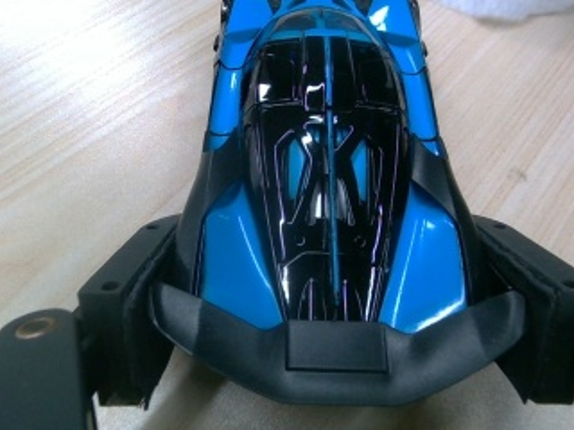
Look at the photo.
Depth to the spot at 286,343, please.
Its depth is about 2.7 in.
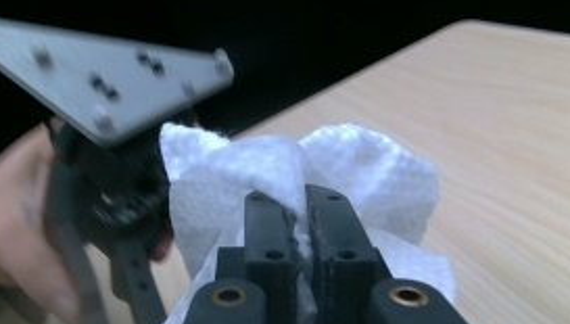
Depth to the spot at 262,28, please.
Its depth is about 31.0 in.
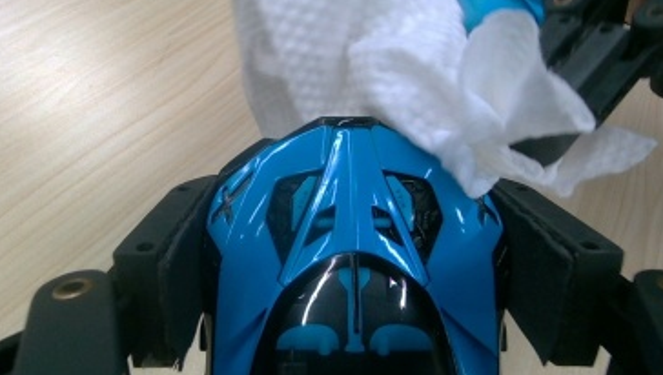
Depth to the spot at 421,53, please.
Its depth is about 3.2 in.
